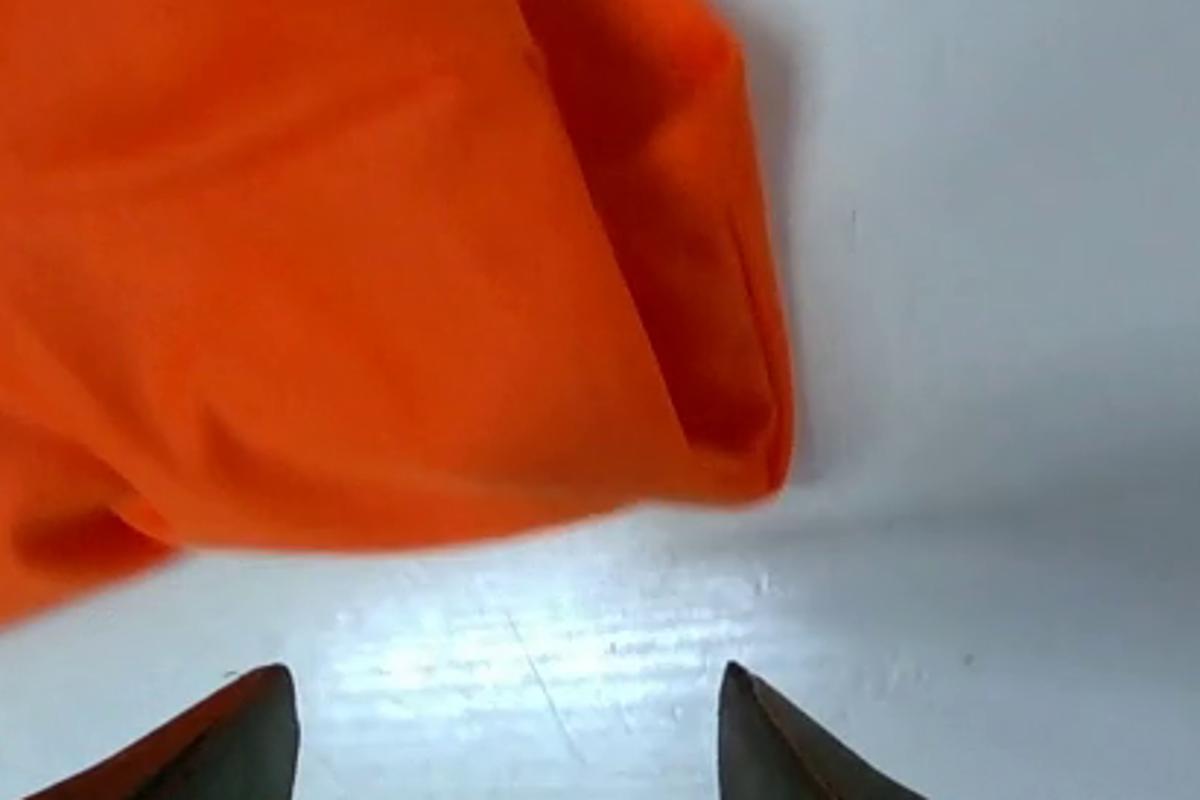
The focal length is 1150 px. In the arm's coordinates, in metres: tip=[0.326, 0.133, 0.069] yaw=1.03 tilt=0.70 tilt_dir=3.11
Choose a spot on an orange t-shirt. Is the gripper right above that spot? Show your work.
Orange t-shirt: pixel (68, 217)
Where the gripper would land: (643, 575)
Offset right in the picture ≈ -0.098 m
Offset up in the picture ≈ 0.061 m
Picture right, in the arm's axes = (cos(yaw), sin(yaw)) = (cos(1.03), sin(1.03)) = (0.515, 0.857)
Picture up, in the arm's axes = (-sin(yaw), cos(yaw)) = (-0.857, 0.515)
Move = offset right · picture right + offset up · picture up = -0.098 · (0.515, 0.857) + 0.061 · (-0.857, 0.515) = (-0.103, -0.053) m
Target = tip + move = (0.326, 0.133) + (-0.103, -0.053) = (0.223, 0.080) m
Distance to move = √((-0.103)² + (-0.053)²) = 0.116 m
Lined up (within 0.02 m)? 0.116 ≥ 0.02, so no
